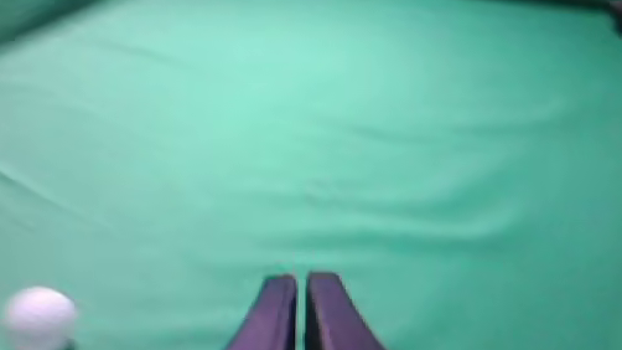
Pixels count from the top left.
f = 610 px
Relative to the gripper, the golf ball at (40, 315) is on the left.
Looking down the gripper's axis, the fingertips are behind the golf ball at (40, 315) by 18.7 cm.
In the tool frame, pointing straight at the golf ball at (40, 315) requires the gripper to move down.
